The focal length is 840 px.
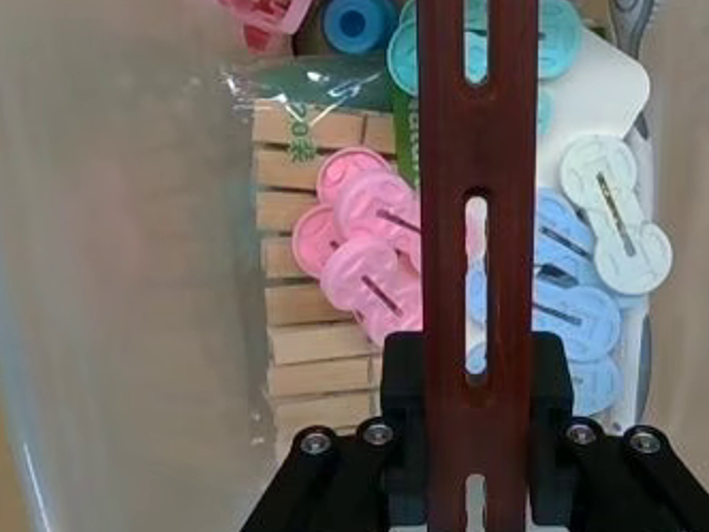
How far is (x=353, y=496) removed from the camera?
5.64 inches

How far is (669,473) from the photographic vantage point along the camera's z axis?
0.14 meters

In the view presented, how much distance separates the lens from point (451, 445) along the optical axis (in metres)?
0.16

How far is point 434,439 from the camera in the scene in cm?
15.6

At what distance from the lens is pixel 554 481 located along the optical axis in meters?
0.15
